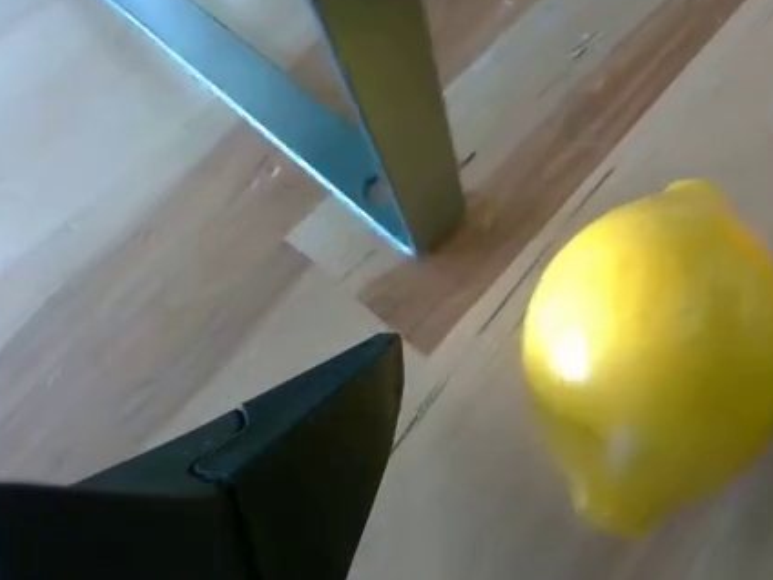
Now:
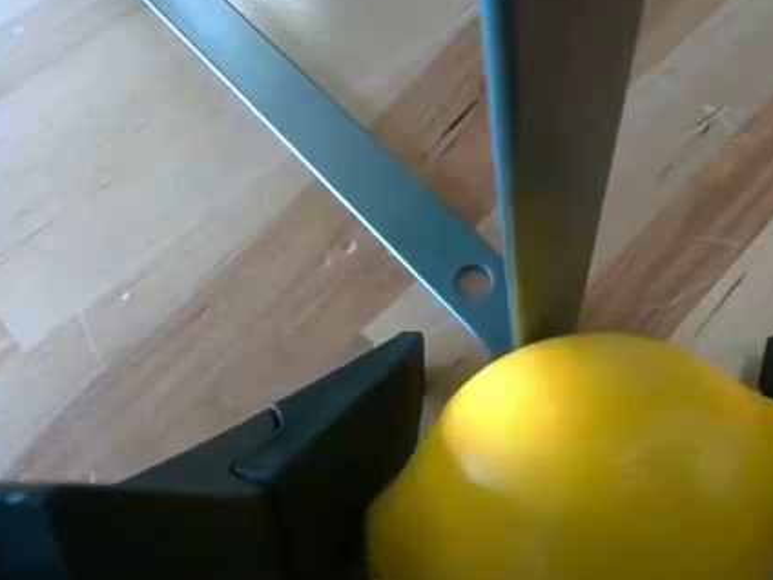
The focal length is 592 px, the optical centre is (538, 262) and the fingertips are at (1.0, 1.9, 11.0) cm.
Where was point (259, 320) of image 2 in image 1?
[198, 235]
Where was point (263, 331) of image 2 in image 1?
[202, 244]
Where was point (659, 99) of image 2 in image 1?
[538, 31]
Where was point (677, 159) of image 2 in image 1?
[554, 81]
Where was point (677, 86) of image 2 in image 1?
[554, 20]
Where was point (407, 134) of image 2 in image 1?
[321, 72]
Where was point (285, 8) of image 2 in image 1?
out of view
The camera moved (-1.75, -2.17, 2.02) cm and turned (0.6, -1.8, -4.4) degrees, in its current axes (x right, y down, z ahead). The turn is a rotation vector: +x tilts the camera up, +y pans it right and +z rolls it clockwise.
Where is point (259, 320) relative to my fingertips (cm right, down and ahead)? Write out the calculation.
Same point in image 1: (198, 235)
Lens distortion: small
Corrected for the turn = (198, 235) rotated by (-0.6, 1.8, 4.4) degrees = (225, 217)
Parallax in y = 217 - 320 = -103 px
Pixels from centre = 217 - 262 = -45 px
Depth = (focal length * move down - pixels from centre * move ahead) / parallax = (592 * (-2.17) - (-45) * 2.02) / (-103) = (-1284.64 - (-90.9)) / (-103) = -1193.74 / (-103) = 11.6 cm
Right of the camera = (x - centre x) * depth / focal length = (259 - 538) * 11.6 / 592 = -5.5 cm
Down from the camera = (y - centre y) * depth / focal length = (320 - 262) * 11.6 / 592 = 1.1 cm
Offset = (right, down, depth) - fingertips = (-5.5, 1.1, 11.6) - (1.0, 1.9, 11.0) = (-6.5, -0.8, 0.6) cm
Between the fingers? no
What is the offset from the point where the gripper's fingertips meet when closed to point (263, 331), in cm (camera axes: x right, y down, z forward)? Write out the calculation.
Same point in image 1: (202, 244)
Lens distortion: small
Corrected for the turn = (202, 244) rotated by (-0.6, 1.8, 4.4) degrees = (228, 226)
Parallax in y = 226 - 331 = -105 px
Pixels from centre = 226 - 262 = -36 px
Depth = (focal length * move down - pixels from centre * move ahead) / parallax = (592 * (-2.17) - (-36) * 2.02) / (-105) = (-1284.64 - (-72.72)) / (-105) = -1211.92 / (-105) = 11.5 cm
Right of the camera = (x - centre x) * depth / focal length = (263 - 538) * 11.5 / 592 = -5.3 cm
Down from the camera = (y - centre y) * depth / focal length = (331 - 262) * 11.5 / 592 = 1.3 cm
Offset = (right, down, depth) - fingertips = (-5.3, 1.3, 11.5) - (1.0, 1.9, 11.0) = (-6.3, -0.6, 0.5) cm
Between the fingers? no
